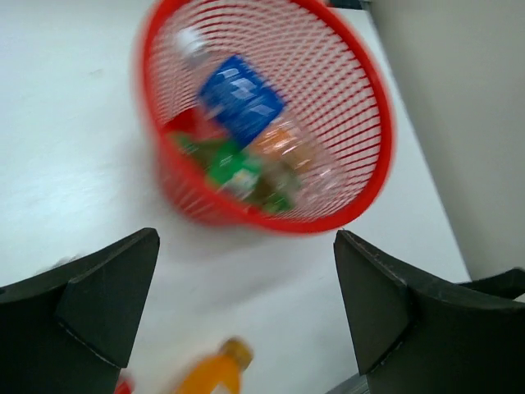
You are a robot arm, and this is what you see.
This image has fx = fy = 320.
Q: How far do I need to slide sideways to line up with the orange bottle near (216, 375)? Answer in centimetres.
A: Roughly 3.9 cm to the left.
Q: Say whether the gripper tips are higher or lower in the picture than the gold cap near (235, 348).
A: The gripper tips are higher in the picture.
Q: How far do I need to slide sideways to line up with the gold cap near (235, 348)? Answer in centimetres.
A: Roughly 2.0 cm to the left.
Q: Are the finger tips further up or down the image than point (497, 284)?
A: In the image, the finger tips appear further up.
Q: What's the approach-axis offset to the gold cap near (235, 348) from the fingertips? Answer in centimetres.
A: The gold cap near (235, 348): 2.7 cm.
